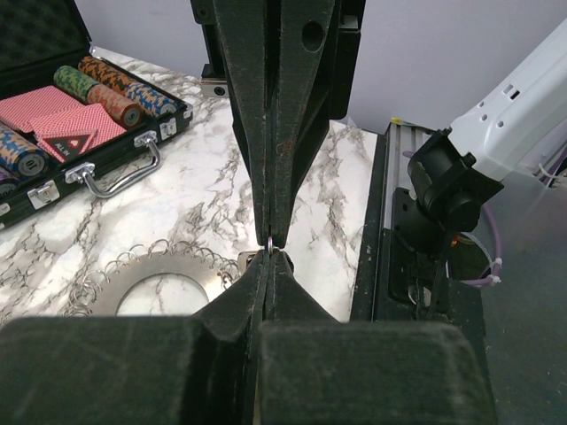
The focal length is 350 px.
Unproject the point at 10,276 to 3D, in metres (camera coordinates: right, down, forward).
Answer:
(-0.263, 0.057, 0.327)

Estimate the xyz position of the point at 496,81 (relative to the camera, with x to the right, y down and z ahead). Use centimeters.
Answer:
(35.8, -22.9, 58.3)

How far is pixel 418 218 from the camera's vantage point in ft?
1.370

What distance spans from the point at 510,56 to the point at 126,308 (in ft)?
2.160

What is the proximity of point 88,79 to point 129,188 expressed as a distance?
0.197m

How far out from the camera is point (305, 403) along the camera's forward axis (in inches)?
1.14

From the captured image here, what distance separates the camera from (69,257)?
1.156ft

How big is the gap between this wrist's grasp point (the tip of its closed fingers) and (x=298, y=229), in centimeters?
29.1

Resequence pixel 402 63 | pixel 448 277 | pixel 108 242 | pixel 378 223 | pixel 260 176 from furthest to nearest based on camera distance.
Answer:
pixel 402 63, pixel 378 223, pixel 448 277, pixel 108 242, pixel 260 176

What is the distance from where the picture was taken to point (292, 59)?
0.395 ft

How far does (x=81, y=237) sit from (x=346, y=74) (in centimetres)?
33.6

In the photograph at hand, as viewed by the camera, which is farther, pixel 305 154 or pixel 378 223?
pixel 378 223

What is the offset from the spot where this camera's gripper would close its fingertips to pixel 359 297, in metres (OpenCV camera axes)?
(0.089, 0.072, 0.241)

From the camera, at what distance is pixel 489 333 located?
385 millimetres

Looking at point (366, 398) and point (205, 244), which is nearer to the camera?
point (366, 398)

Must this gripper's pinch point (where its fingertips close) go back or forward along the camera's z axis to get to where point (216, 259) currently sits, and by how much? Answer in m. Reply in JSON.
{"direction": "forward", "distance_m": 0.230}

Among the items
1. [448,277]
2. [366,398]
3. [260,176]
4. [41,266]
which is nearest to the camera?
[366,398]

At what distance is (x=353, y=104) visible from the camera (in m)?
0.670

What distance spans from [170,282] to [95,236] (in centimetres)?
10.1

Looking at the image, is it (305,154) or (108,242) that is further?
(108,242)

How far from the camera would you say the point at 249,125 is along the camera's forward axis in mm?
130

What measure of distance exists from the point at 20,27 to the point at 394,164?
0.594 m

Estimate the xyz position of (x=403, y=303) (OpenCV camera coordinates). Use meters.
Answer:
(0.133, 0.098, 0.392)

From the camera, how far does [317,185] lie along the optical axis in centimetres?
50.6

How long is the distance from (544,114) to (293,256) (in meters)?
0.277

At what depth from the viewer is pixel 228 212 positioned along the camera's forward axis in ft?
1.429

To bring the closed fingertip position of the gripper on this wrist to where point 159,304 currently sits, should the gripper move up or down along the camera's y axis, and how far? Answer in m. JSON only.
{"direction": "down", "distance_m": 0.067}
